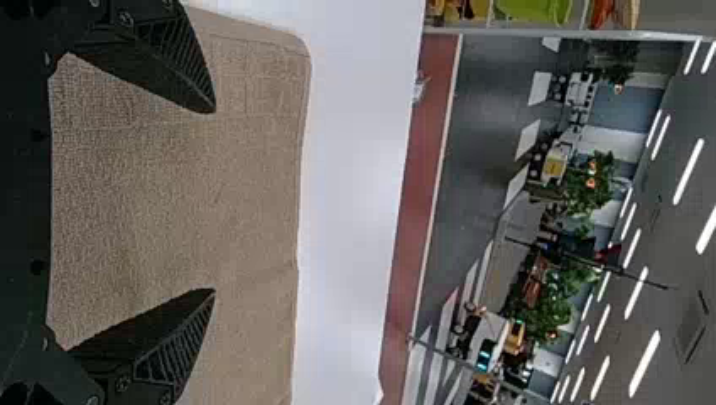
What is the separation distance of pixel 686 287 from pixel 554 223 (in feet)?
12.82

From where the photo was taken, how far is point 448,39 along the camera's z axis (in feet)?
8.60

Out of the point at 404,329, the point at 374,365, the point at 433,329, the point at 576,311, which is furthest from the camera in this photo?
the point at 576,311

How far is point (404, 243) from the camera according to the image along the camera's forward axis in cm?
311.7

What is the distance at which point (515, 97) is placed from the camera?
491.5 centimetres

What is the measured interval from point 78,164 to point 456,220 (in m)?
4.05

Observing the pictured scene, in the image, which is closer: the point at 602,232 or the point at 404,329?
the point at 404,329

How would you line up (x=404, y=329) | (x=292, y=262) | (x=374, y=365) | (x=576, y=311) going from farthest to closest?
(x=576, y=311)
(x=404, y=329)
(x=374, y=365)
(x=292, y=262)

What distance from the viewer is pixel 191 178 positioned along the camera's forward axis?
0.858 feet

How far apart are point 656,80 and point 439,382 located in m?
11.29

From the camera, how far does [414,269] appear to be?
131.79 inches

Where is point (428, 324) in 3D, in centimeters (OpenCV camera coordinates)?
(79.6, 141.7, 416.8)

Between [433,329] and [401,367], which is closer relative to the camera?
[401,367]

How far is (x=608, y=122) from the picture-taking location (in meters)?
11.11

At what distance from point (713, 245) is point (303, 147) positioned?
6354 millimetres

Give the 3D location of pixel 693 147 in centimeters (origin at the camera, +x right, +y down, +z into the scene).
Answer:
(636.4, -101.5, 688.2)

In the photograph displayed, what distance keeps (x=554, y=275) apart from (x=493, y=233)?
568.1cm

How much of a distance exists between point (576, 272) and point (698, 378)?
22.499 ft

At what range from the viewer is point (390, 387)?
374.5 centimetres

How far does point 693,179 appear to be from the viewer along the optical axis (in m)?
6.28

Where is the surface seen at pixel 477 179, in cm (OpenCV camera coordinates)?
(141.3, -25.3, 435.2)

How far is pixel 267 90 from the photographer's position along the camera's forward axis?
0.971ft

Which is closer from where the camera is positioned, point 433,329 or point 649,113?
point 433,329
